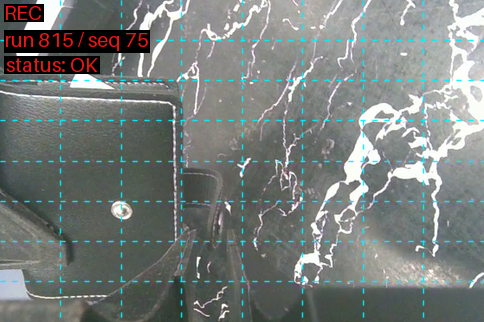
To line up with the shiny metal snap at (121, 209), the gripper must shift left.
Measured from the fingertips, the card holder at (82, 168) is 5.8 centimeters away.
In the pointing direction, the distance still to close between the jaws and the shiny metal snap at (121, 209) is 1.4 centimeters.
